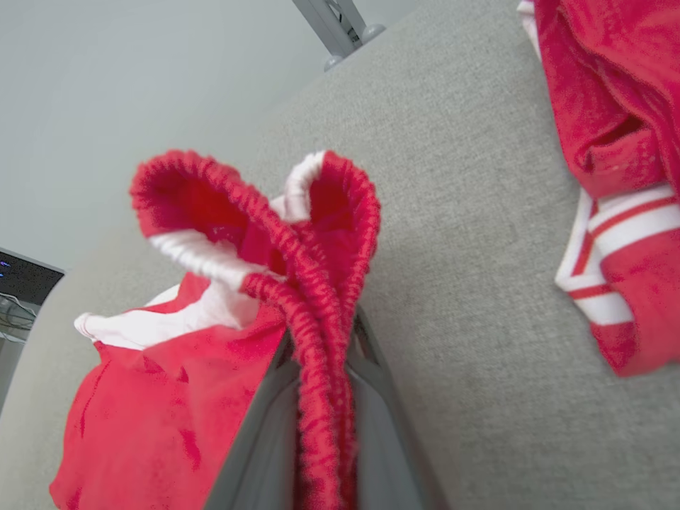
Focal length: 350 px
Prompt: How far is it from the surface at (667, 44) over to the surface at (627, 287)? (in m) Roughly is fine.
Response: The distance of the surface at (667, 44) from the surface at (627, 287) is about 0.07 metres.

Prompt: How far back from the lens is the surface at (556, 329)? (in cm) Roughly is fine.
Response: Measured from the camera, the surface at (556, 329) is 12 centimetres away.

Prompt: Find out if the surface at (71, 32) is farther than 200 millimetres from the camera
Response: Yes

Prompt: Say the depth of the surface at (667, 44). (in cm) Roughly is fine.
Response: Along the camera's viewing axis, the surface at (667, 44) is 11 centimetres out.

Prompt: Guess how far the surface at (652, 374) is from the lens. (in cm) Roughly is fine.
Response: The distance between the lens and the surface at (652, 374) is 10 centimetres.

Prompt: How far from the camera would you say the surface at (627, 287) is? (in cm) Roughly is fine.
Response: The camera is separated from the surface at (627, 287) by 10 centimetres.

